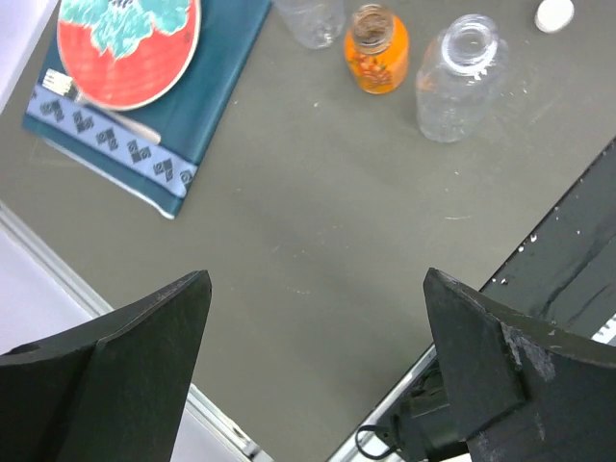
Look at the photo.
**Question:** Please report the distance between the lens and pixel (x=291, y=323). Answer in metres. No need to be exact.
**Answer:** 0.48 metres

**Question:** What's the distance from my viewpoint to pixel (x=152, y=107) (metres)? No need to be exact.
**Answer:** 0.51 metres

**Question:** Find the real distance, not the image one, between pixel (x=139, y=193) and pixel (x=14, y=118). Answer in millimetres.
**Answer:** 258 millimetres

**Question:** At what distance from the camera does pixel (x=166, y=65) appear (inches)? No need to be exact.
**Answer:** 19 inches

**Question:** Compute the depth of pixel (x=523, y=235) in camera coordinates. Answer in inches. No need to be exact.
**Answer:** 16 inches

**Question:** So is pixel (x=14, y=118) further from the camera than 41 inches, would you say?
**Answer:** no

